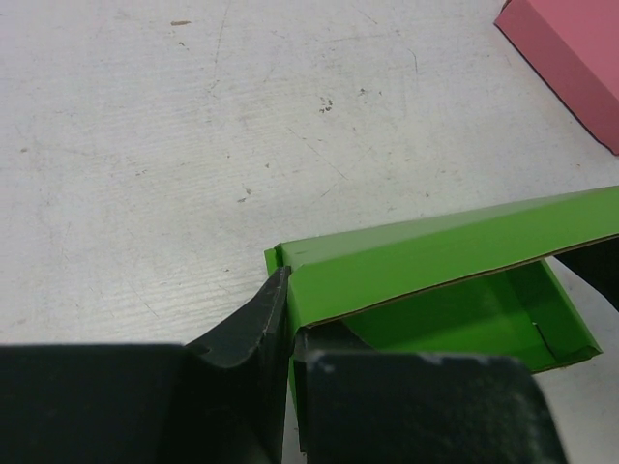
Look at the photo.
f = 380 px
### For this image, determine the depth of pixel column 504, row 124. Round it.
It's roughly 24 cm from the lens.

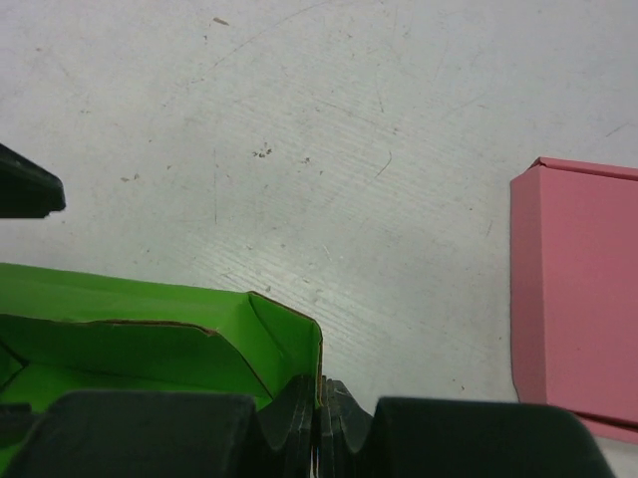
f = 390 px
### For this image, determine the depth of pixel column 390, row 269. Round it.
It's roughly 21 cm from the lens.

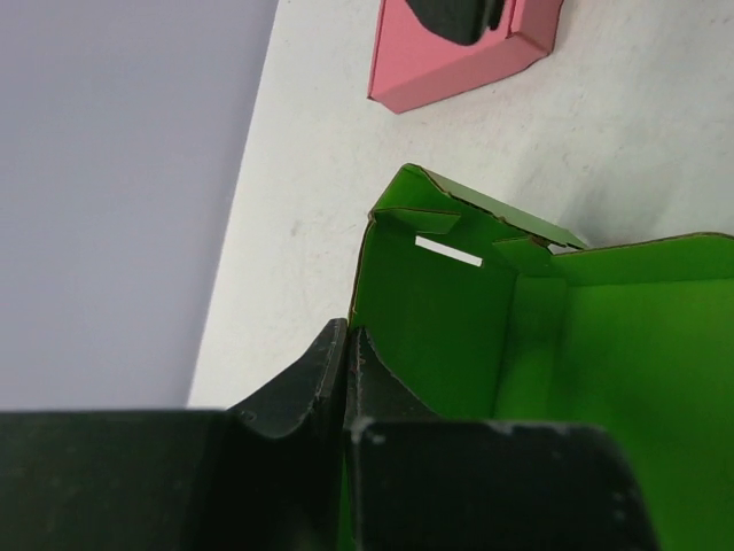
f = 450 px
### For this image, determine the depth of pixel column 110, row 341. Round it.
It's roughly 72 cm from the lens.

